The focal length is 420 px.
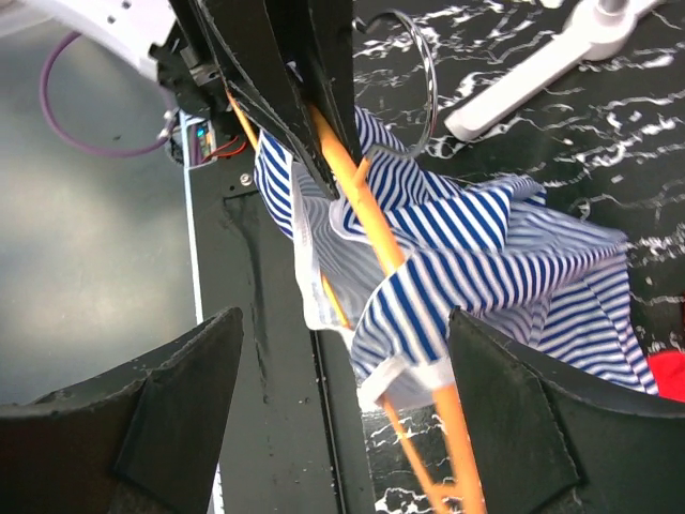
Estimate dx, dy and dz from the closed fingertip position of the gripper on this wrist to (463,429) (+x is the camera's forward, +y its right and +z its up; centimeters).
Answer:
(3.5, 5.4, -5.5)

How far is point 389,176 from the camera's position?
0.968ft

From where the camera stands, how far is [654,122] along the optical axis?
0.410 m

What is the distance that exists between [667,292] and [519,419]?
389 millimetres

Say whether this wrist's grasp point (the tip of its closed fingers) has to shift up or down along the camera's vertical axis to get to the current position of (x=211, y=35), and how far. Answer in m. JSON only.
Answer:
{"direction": "up", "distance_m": 0.108}

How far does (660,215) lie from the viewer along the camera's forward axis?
1.287ft

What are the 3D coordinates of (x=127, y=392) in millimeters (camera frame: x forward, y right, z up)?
(75, -40, -24)

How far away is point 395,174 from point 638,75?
0.316 metres

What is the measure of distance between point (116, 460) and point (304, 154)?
16.6cm

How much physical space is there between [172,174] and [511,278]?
1.429 feet

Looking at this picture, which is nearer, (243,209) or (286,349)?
(286,349)

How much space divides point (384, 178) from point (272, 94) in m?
0.130

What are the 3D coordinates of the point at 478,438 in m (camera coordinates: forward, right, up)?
(0.113, 0.036, -0.048)

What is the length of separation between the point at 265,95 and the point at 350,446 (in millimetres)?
347

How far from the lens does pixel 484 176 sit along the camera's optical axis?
434mm

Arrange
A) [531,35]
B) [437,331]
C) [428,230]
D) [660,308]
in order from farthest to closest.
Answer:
[531,35] → [660,308] → [428,230] → [437,331]

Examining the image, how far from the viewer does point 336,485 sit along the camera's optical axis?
1.334 ft

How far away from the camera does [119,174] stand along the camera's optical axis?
0.529 metres

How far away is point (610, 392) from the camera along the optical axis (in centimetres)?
7.3

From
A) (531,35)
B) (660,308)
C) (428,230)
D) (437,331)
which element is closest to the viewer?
(437,331)

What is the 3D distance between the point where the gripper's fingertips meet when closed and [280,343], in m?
0.307

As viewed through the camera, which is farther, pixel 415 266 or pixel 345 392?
pixel 345 392

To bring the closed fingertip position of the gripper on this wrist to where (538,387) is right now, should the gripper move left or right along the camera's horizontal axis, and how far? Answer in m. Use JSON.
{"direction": "right", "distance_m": 0.038}

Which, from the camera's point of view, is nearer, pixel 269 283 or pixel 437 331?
pixel 437 331

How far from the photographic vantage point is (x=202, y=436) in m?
0.109

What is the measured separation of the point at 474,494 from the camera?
19.5 cm

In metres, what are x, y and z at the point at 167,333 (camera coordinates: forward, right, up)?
(0.472, -0.203, -0.081)
